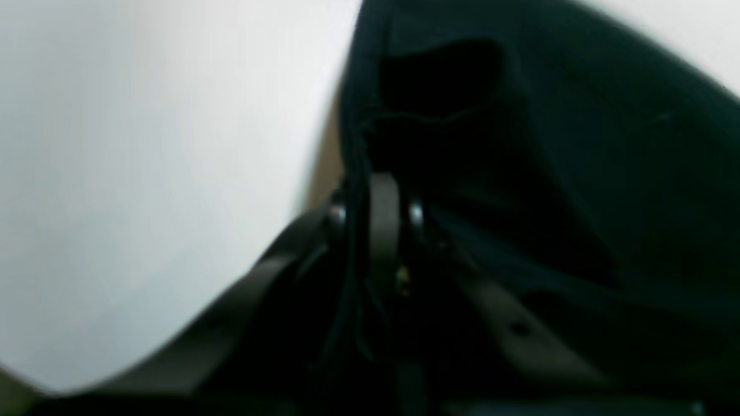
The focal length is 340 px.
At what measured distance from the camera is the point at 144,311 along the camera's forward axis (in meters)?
0.13

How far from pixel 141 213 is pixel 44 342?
6.0cm

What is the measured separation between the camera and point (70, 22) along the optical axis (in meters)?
0.15

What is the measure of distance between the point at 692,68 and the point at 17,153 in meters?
0.31

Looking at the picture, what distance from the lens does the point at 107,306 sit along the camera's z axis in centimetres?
13.0

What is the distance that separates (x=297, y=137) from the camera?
148mm

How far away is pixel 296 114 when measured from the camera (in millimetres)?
150

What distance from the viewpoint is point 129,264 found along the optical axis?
13.4 cm

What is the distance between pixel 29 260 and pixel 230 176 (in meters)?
0.08

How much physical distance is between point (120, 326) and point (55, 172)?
0.07m

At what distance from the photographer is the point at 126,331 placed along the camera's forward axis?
0.13 meters

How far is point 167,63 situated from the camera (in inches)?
5.81

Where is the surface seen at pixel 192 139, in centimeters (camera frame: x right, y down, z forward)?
(-7.5, -2.9, 14.4)

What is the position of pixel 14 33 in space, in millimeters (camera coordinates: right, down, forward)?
(-152, -75, 143)
